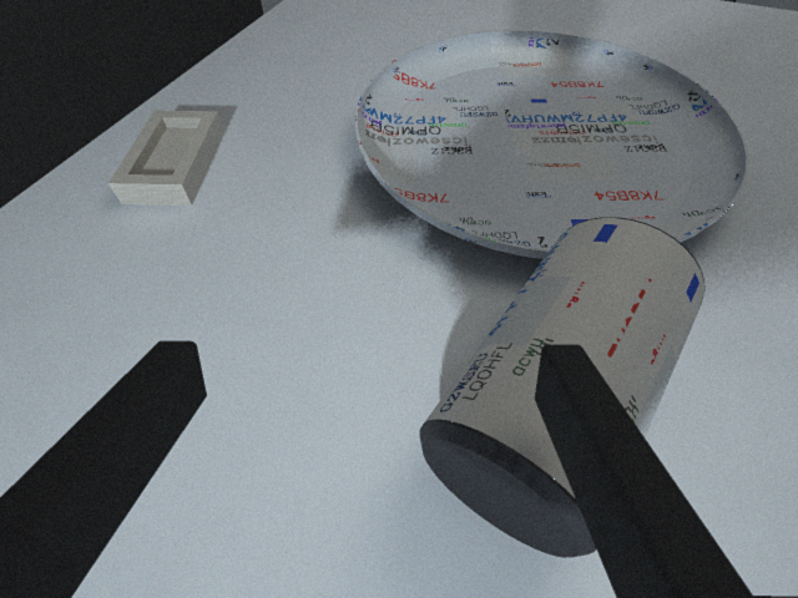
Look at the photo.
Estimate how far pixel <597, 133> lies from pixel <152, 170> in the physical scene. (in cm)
30.4
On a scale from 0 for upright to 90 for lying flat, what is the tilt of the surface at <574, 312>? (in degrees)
76
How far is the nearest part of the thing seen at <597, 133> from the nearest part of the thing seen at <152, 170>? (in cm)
9.9
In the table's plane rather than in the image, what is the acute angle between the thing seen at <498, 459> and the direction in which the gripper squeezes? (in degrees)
55
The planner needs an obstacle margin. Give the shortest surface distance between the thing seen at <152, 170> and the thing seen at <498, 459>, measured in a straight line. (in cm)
20.6
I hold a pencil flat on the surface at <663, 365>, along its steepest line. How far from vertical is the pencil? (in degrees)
35
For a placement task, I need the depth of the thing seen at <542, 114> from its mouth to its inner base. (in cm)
1.8
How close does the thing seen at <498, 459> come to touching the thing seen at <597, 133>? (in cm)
0.6
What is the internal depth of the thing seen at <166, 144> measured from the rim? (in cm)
0.8
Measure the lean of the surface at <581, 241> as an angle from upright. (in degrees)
51
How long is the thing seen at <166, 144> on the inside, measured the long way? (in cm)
6.2
